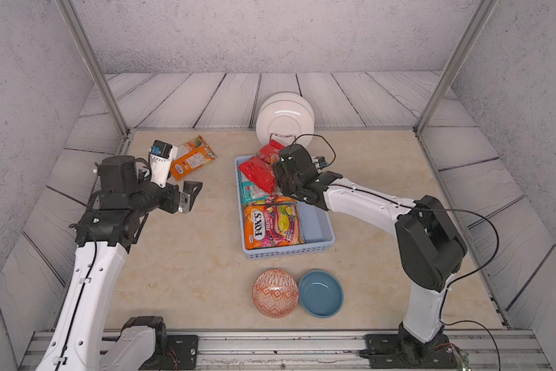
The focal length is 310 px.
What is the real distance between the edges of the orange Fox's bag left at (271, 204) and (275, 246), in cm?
12.3
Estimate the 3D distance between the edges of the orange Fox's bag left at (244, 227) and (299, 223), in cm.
15.9
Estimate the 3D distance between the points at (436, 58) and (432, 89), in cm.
13.5
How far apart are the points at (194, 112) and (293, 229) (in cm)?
60.4
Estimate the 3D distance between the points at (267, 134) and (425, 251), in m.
0.65
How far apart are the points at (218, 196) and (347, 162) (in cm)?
47.9
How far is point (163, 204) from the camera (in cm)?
65.5
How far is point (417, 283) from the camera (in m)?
0.52
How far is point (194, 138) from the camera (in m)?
1.19
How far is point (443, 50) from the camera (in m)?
1.01
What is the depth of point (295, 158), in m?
0.71
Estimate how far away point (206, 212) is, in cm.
99.4
